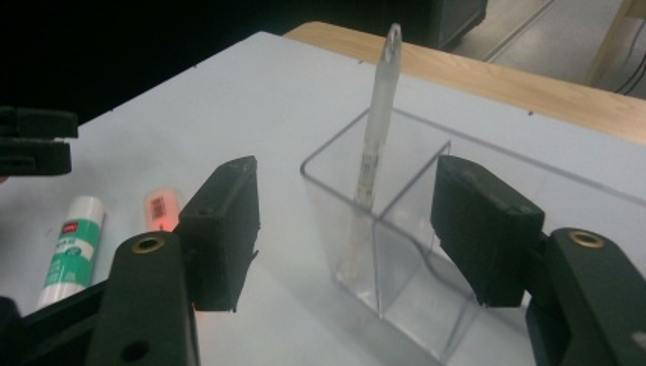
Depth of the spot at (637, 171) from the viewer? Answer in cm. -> 25 cm
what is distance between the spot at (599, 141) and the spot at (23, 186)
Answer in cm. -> 53 cm
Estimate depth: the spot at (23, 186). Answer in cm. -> 33 cm
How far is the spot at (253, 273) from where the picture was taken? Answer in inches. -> 9 in
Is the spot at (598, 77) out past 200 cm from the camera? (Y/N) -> N
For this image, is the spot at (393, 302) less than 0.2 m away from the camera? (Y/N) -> Y
